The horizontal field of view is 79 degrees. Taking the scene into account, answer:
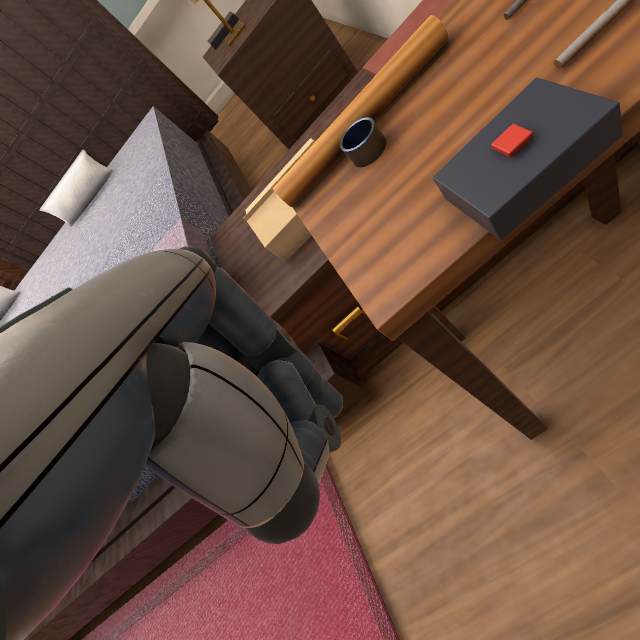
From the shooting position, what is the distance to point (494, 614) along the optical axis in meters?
0.904

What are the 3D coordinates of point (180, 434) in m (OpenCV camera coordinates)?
(-0.028, 0.023, 0.077)

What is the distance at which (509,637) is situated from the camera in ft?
2.860

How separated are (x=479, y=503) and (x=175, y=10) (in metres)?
3.868

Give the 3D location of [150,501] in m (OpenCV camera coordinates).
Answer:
(-0.588, 0.630, 1.347)

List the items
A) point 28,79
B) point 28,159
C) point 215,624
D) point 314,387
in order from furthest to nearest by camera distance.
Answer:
point 28,159 > point 28,79 > point 215,624 > point 314,387

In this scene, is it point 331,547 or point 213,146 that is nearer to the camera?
point 331,547

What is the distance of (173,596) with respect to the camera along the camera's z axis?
1.518 meters

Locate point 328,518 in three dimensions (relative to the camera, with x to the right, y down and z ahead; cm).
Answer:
(2.7, 63.5, 124.2)

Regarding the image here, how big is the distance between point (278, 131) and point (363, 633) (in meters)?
2.304

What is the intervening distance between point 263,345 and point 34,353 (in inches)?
3.31

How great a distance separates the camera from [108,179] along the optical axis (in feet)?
7.461

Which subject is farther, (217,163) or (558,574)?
(217,163)

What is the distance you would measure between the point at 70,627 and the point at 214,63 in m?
2.706

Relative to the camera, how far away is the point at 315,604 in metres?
1.158

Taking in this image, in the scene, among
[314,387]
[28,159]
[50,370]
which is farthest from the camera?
[28,159]

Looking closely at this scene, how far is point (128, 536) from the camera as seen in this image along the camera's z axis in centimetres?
137.8

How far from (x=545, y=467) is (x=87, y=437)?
112.8cm

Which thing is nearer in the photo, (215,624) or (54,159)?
(215,624)

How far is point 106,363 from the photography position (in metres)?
0.067

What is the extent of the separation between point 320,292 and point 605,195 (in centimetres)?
77.8

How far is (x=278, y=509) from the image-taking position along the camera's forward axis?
0.093 metres

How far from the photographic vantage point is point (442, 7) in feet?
3.478
